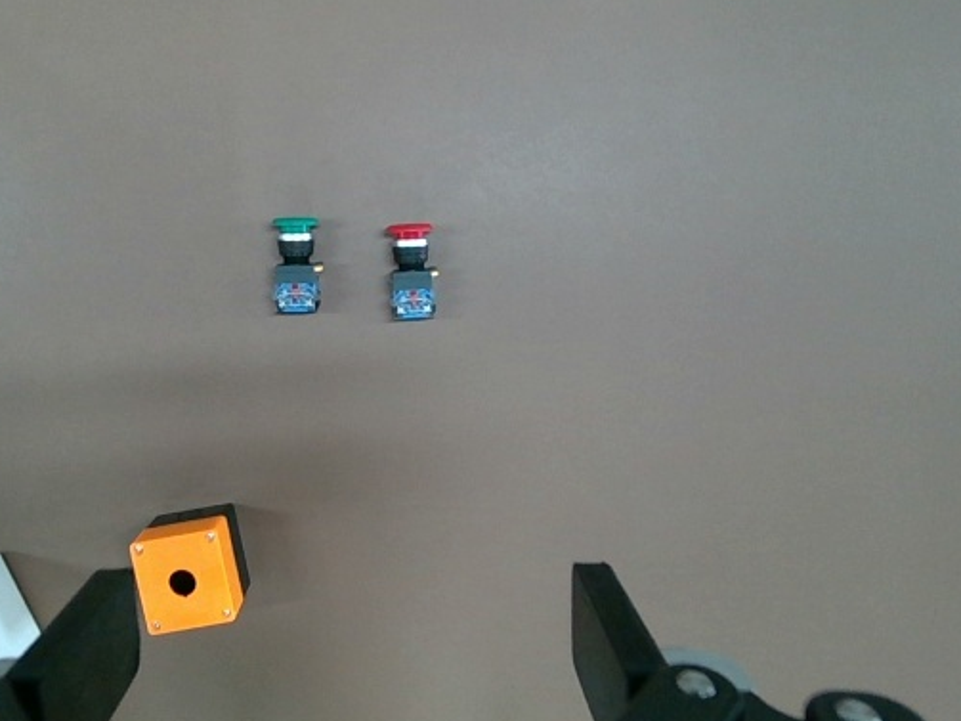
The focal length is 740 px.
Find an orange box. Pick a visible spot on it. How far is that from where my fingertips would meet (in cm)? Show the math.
Where the fingertips would meet: at (355, 578), depth ≈ 16.4 cm
Orange box: at (190, 563), depth ≈ 59.2 cm
Ahead = object depth − fingertip depth = 59.2 − 16.4 = 42.8 cm
Right of the fingertips ≈ -16.1 cm
Down from the fingertips ≈ 14.4 cm
Total distance = √(ahead² + right² + down²) = √(42.8² + (-16.1)² + 14.4²) = 47.9 cm
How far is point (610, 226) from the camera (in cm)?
62.9
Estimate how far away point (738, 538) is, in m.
0.655
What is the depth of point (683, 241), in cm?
63.0
